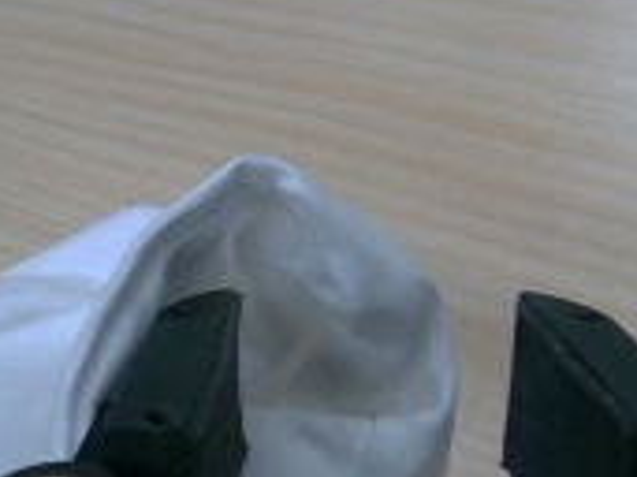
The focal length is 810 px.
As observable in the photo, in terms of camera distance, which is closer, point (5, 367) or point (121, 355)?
point (121, 355)

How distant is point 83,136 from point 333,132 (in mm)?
83

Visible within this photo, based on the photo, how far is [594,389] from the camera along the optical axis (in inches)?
3.09

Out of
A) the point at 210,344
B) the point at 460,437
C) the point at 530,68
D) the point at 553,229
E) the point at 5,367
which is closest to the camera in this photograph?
the point at 210,344

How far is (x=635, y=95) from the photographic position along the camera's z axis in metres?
0.221

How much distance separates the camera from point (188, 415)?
0.073 m

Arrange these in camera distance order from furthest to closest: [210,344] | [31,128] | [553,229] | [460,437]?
1. [31,128]
2. [553,229]
3. [460,437]
4. [210,344]

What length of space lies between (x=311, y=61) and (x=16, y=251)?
0.107 meters

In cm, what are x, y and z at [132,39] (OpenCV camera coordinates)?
(-6.6, -6.9, 28.8)

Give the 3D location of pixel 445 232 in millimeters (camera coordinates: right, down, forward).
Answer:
(31, -1, 204)

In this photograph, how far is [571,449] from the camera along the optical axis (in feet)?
0.271

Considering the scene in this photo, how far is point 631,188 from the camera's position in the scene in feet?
0.658

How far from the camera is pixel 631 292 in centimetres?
18.2

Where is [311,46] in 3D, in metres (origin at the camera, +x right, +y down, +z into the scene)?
(-0.003, -0.061, 0.263)

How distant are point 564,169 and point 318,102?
0.076 meters

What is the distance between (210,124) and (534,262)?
0.109m

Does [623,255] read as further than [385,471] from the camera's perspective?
Yes

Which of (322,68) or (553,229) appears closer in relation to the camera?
(553,229)

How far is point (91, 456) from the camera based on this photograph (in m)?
0.072

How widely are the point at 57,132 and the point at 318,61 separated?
0.286ft

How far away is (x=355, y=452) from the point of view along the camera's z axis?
130mm

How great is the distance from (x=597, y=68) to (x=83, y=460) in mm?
197

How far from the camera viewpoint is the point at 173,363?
0.276 feet
